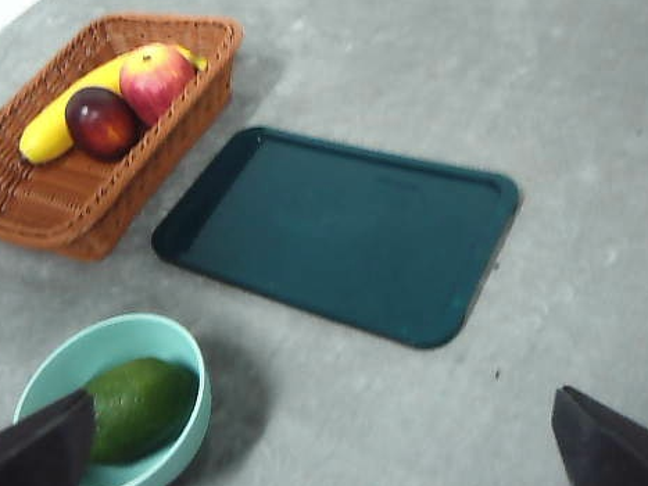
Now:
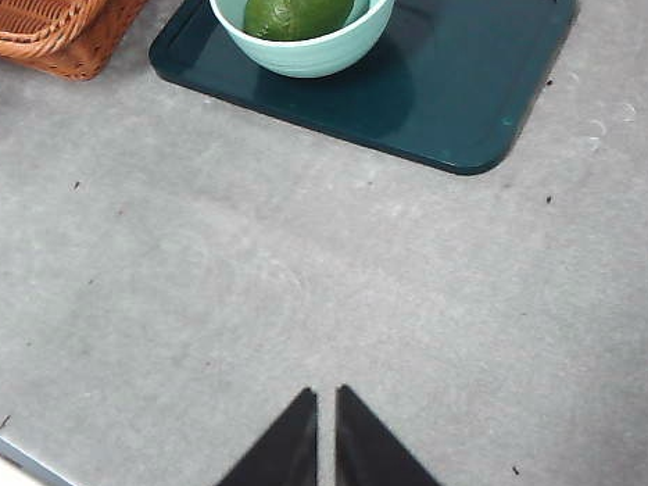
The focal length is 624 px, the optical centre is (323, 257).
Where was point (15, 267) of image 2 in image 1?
hidden
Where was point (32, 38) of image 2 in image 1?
[49, 233]
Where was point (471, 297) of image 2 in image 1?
[426, 470]
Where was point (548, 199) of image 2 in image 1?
[497, 374]
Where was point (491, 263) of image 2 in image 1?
[446, 436]
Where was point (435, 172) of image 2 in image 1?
[396, 347]
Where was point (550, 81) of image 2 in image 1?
[497, 265]
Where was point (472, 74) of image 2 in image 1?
[429, 258]
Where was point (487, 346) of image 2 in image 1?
out of view
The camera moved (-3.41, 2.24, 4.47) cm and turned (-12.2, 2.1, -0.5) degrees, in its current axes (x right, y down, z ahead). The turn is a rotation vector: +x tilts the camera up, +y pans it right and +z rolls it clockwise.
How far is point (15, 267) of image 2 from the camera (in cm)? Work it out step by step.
Match in image 1: hidden, so can't triangulate
Depth by eye ≈ 39.9 cm
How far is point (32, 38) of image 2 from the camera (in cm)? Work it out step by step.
Match in image 1: (49, 233)
Lens distortion: small
Corrected for the turn = (49, 233) rotated by (12.2, -2.1, 0.5) degrees = (13, 92)
Shift in y = 92 - 38 = 54 px
Pixels from centre = 92 - 257 = -165 px
Depth = (focal length * move down - pixels from centre * move ahead) / shift = (624 * 2.24 - (-165) * 4.47) / 54 = (1397.76 - (-737.55)) / 54 = 2135.31 / 54 = 39.5 cm
